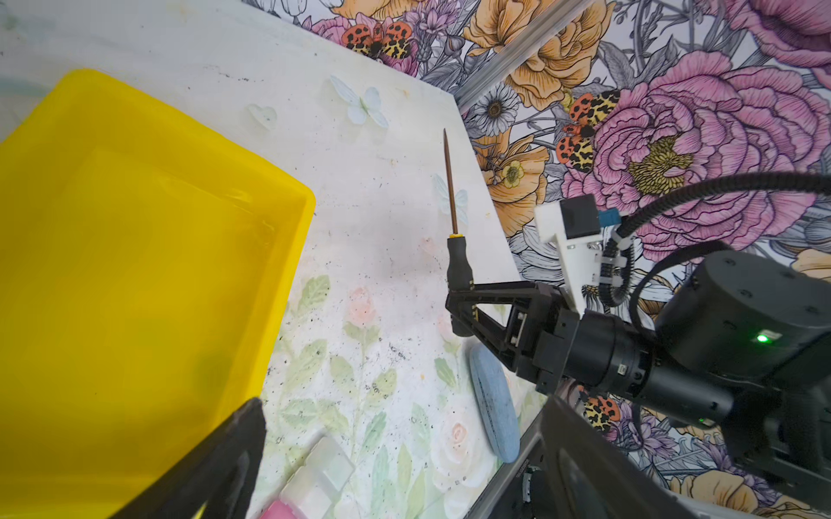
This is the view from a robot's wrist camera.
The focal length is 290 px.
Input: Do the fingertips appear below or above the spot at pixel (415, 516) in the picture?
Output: above
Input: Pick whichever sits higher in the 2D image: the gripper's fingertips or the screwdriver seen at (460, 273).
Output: the screwdriver seen at (460, 273)
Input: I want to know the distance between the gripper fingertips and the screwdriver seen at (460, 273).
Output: approximately 0.189 m
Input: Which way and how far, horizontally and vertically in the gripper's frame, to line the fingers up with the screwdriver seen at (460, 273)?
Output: 0.049 m to the right, then 0.052 m down
